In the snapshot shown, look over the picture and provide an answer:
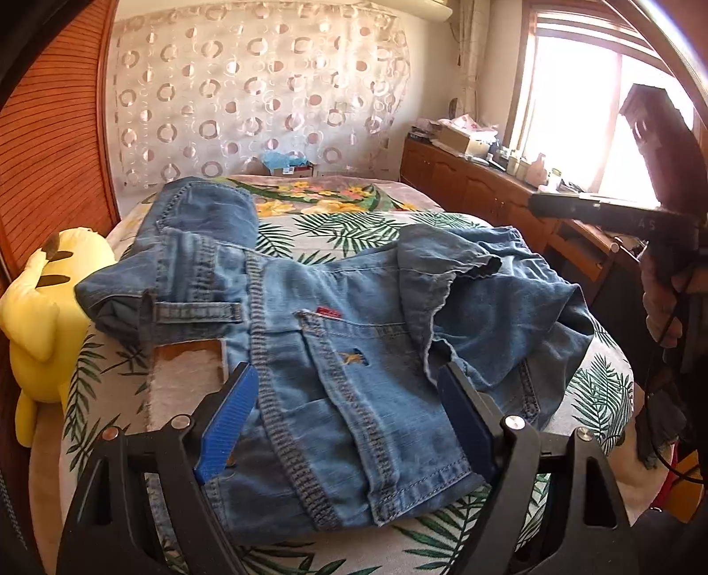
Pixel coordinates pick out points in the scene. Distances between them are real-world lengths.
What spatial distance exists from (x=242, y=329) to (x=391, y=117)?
7.260ft

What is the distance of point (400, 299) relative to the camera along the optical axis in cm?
22.8

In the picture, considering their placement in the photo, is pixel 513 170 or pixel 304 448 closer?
pixel 304 448

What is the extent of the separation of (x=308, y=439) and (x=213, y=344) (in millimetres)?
73

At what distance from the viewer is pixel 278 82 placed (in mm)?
1403

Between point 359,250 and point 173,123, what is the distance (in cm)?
189.2

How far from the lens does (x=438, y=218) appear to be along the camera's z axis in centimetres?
47.9

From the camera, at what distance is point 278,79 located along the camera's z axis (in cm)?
139.1

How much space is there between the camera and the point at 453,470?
126 millimetres

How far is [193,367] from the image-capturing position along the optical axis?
0.426ft

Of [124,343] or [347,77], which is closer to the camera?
[124,343]

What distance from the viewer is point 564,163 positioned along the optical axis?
119.9cm

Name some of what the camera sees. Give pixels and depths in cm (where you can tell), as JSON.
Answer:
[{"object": "yellow plush toy", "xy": [40, 319]}, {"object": "jeans", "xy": [336, 336], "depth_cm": 18.6}, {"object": "cluttered wooden dresser", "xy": [478, 177], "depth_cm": 148.3}]

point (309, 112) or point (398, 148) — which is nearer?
point (309, 112)

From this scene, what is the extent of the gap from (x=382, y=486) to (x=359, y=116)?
217.6 cm

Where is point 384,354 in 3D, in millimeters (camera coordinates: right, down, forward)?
(26, 40, 187)

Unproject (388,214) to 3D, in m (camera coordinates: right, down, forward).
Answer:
(0.071, -0.144, 0.458)

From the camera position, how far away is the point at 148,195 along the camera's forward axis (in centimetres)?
152.8
